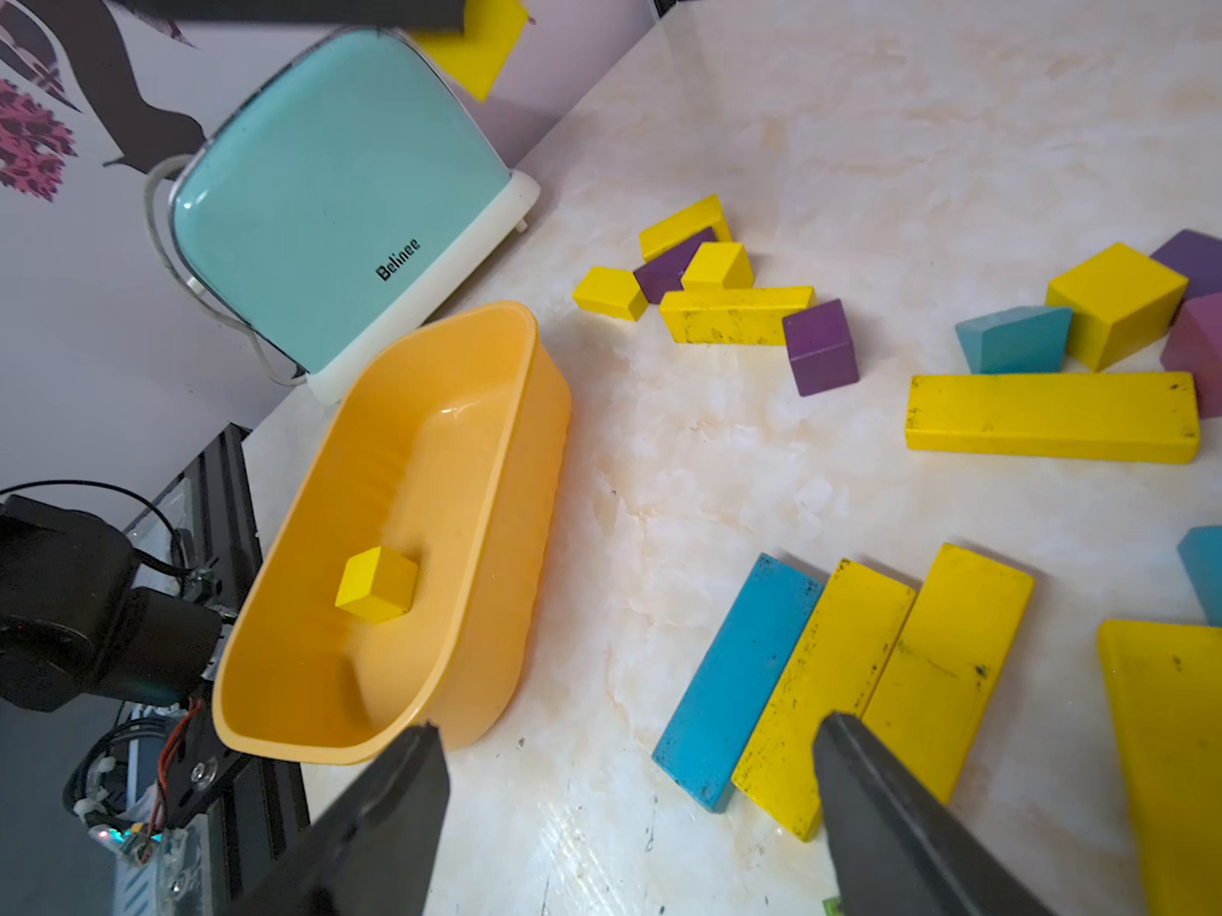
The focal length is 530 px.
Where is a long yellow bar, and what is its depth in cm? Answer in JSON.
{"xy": [1105, 416], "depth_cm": 19.5}
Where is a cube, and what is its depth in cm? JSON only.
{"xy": [1121, 291], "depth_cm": 20.1}
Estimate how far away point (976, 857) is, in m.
0.061
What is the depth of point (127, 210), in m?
0.483
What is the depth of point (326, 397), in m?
0.476
